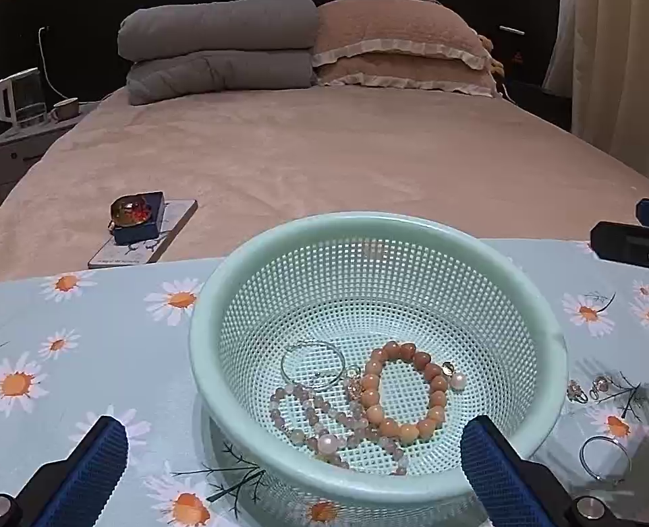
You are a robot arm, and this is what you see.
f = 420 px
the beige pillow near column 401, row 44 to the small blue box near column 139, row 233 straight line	48.4 inches
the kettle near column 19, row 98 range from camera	46.2 inches
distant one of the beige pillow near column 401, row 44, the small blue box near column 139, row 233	the beige pillow
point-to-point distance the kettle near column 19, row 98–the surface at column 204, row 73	30.4 inches
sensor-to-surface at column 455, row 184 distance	22.6 inches
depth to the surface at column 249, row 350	10.6 inches
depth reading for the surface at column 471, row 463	3.9 inches
